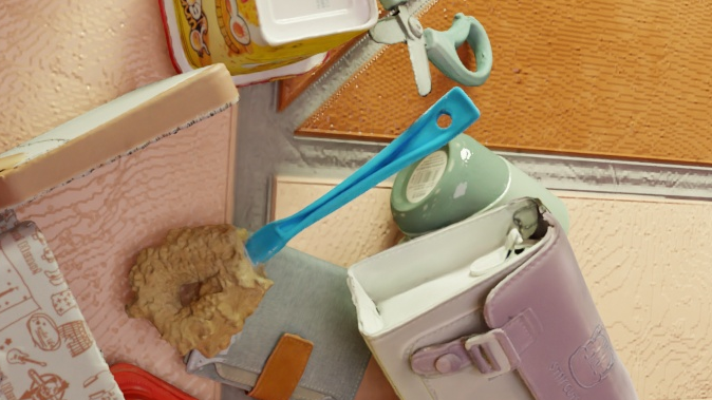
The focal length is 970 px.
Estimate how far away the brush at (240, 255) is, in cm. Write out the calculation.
Opposite edges: (173, 347), (456, 88)
Actual span across the view: about 24.1 cm
Span in pixels = sqrt((456 - 173)^2 + (347 - 88)^2) = 384 px
Depth = focal length * actual span / span in pixels = 970 * 24.1 / 384 = 60.9 cm
